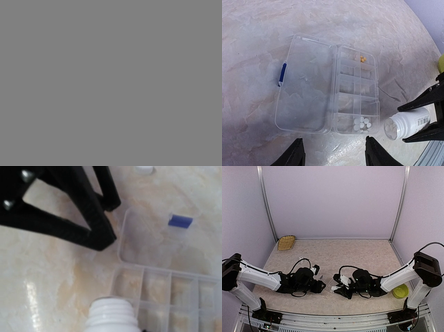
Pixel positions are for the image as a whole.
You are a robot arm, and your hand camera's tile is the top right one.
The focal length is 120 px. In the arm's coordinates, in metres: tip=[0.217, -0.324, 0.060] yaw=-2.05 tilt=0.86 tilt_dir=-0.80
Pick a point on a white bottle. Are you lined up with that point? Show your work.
White bottle: at (407, 122)
Where the gripper would land if it went straight down: (319, 137)
Offset right in the picture ≈ 0.074 m
Offset up in the picture ≈ 0.011 m
Picture right, in the arm's axes = (cos(yaw), sin(yaw)) = (cos(-2.05), sin(-2.05)) = (-0.461, -0.887)
Picture up, in the arm's axes = (-sin(yaw), cos(yaw)) = (0.887, -0.461)
Move = offset right × picture right + offset up × picture up = 0.074 × (-0.461, -0.887) + 0.011 × (0.887, -0.461) = (-0.024, -0.071) m
New position = tip + move = (0.217, -0.324) + (-0.024, -0.071) = (0.193, -0.395) m
Distance to move = √((-0.024)² + (-0.071)²) = 0.075 m
Lined up (within 0.02 m)? 0.075 ≥ 0.02, so no
